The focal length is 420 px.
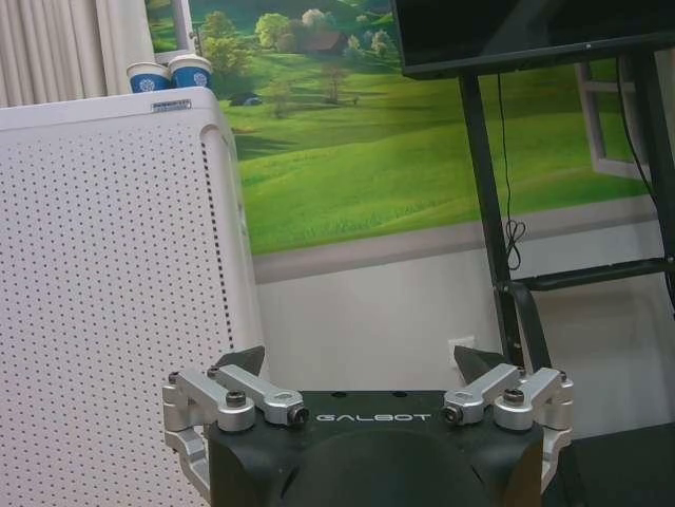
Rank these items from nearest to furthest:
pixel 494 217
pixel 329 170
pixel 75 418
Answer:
1. pixel 75 418
2. pixel 494 217
3. pixel 329 170

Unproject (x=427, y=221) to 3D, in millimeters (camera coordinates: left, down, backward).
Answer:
(-268, -117, -1270)

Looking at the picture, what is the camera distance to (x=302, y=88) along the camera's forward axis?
125.7 cm

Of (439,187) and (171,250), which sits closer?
(171,250)

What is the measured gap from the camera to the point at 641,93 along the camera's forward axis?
1204mm

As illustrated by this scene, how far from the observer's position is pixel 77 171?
72.5 centimetres

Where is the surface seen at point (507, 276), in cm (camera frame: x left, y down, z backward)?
(-46.4, 4.6, -114.8)

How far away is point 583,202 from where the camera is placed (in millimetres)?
1313

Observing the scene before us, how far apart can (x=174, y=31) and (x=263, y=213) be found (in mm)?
610

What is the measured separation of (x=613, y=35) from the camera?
1.067 metres

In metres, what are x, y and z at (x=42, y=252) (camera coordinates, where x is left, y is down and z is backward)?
(0.516, -0.012, -0.716)

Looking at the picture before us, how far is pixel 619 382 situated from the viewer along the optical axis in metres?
1.302

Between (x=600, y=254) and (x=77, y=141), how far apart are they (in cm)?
143.1

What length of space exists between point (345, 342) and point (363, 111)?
27.64 inches

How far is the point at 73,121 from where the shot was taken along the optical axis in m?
0.728

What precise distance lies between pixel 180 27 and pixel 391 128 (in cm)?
70.1

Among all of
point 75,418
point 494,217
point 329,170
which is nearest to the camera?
point 75,418

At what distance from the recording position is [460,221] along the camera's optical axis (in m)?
1.278

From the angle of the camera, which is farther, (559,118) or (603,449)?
(559,118)

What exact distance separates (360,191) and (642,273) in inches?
29.83

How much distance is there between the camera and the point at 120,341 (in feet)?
2.364

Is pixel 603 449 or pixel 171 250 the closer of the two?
pixel 171 250

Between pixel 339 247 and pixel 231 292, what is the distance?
539mm
